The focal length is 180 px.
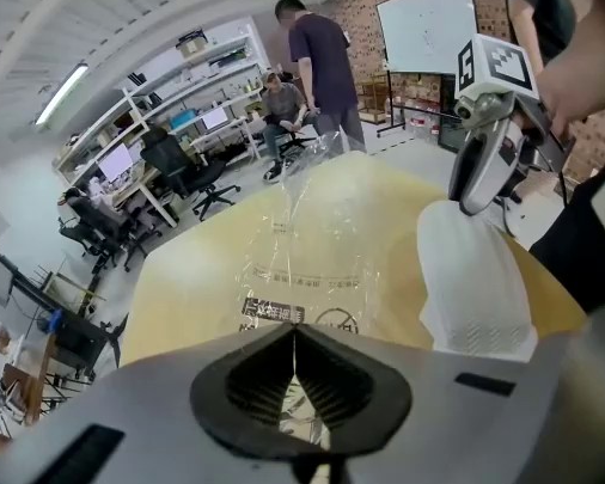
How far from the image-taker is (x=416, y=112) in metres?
1.783

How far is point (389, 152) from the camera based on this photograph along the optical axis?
1862mm

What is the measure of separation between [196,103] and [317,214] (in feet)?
13.597

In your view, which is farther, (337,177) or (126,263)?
(126,263)

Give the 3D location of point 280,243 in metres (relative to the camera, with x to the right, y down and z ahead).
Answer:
(-0.034, 0.002, 0.272)

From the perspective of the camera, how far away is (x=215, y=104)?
6.952 ft

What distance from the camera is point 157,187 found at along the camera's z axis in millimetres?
2610

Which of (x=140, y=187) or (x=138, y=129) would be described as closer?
(x=140, y=187)

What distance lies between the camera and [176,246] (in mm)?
353

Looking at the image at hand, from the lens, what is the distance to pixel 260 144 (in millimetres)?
2647

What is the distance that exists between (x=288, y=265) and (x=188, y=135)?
3063mm

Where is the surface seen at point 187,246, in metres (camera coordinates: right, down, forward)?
(-0.244, 0.011, 0.340)

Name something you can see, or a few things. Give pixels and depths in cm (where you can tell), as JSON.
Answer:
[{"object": "bag", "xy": [309, 251], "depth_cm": 24.7}, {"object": "slipper", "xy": [470, 277]}]

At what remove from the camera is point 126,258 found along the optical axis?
1882mm

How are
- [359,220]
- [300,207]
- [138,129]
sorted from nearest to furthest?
[359,220]
[300,207]
[138,129]

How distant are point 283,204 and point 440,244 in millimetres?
264

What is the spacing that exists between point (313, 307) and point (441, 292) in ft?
0.375

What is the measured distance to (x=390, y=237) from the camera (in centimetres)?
22.5
